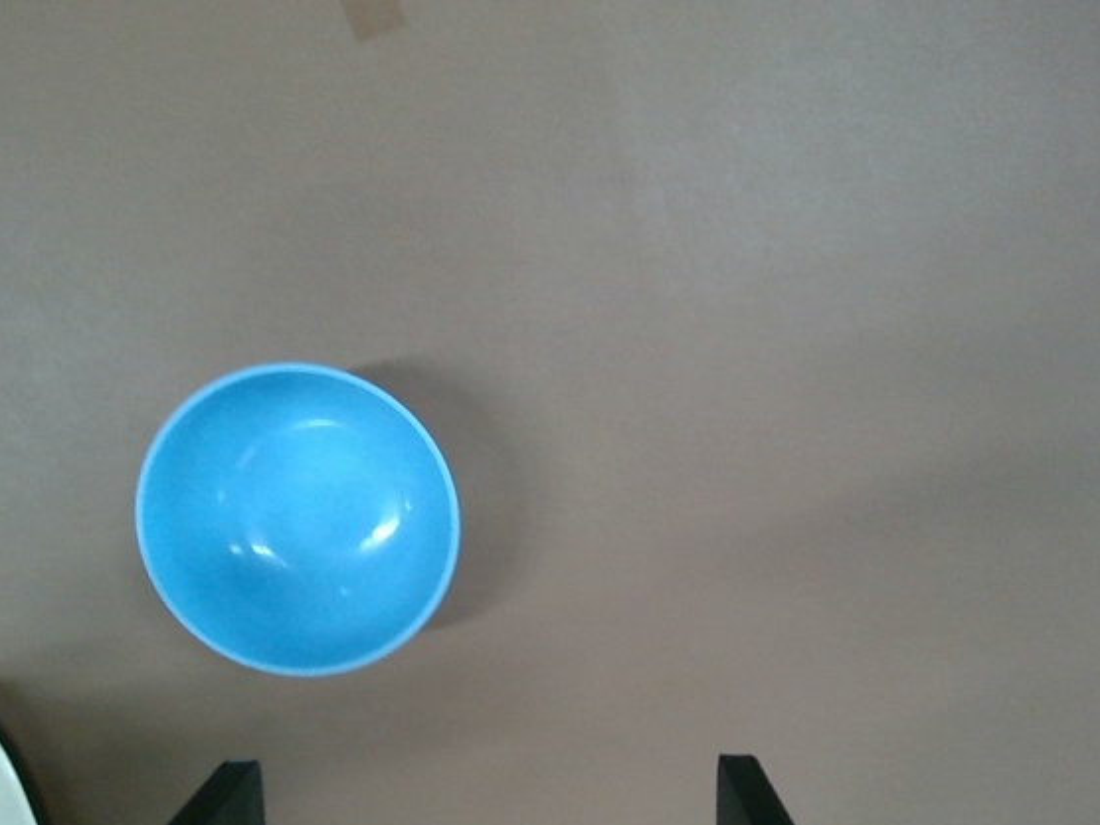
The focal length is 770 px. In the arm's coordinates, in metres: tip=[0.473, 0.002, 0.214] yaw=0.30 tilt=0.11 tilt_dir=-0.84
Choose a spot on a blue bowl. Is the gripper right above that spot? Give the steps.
Blue bowl: at (301, 515)
Going straight down, the gripper lands at: (501, 525)
Error right in the picture ~ -0.095 m
Error up in the picture ~ 0.011 m
Picture right, in the arm's axes = (cos(yaw), sin(yaw)) = (cos(0.30), sin(0.30)) = (0.955, 0.296)
Picture up, in the arm's axes = (-sin(yaw), cos(yaw)) = (-0.296, 0.955)
Move = error right * picture right + error up * picture up = -0.095 * (0.955, 0.296) + 0.011 * (-0.296, 0.955) = (-0.094, -0.018) m
Target = tip + move = (0.473, 0.002) + (-0.094, -0.018) = (0.379, -0.016) m
Distance to move = sqrt((-0.094)**2 + (-0.018)**2) = 0.096 m
Lined up (within 0.02 m)? 0.096 >= 0.02, so no
